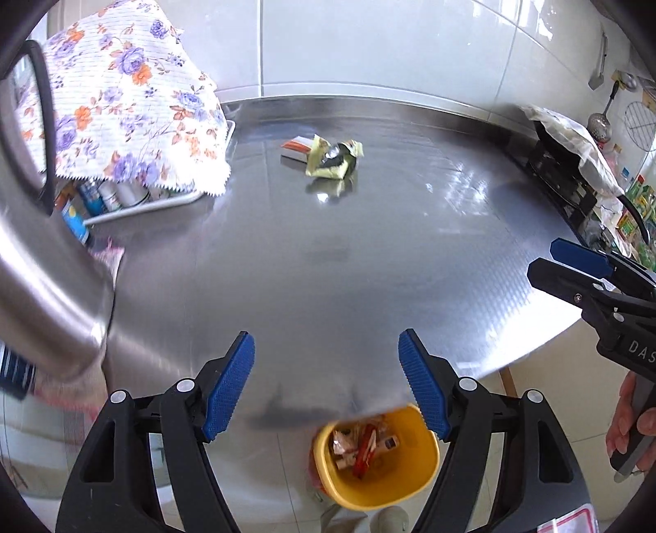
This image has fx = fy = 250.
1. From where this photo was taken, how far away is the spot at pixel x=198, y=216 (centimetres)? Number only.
26.9
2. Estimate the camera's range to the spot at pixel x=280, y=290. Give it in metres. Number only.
0.219
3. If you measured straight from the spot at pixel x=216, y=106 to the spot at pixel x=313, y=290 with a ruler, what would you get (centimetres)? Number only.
30.7
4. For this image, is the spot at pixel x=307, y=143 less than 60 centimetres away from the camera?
Yep.
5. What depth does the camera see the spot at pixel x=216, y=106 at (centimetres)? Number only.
29.0
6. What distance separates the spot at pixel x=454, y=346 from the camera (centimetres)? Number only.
19.5
